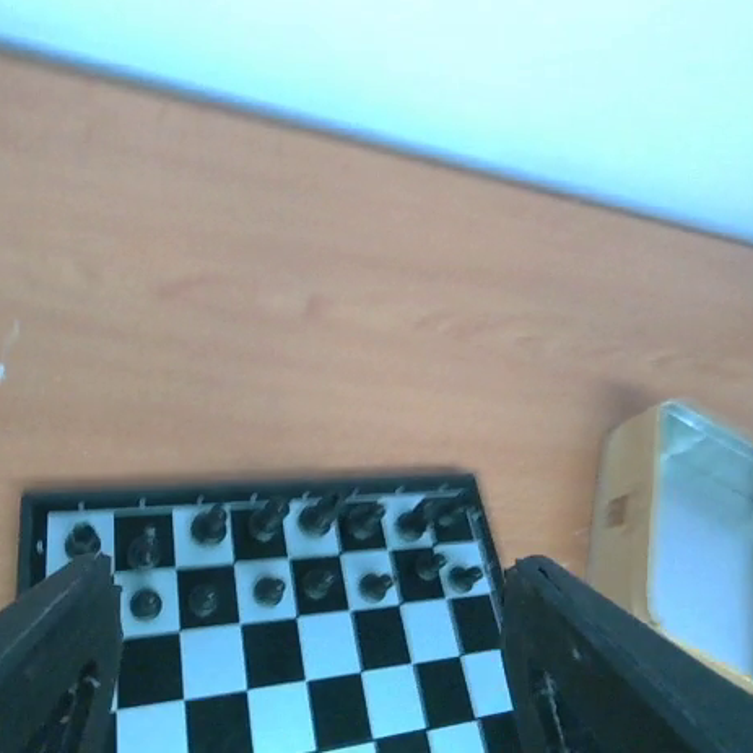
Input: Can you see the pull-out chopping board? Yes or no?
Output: No.
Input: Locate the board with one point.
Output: x=326, y=646
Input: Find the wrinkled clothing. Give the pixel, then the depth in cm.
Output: This photo doesn't show any wrinkled clothing.
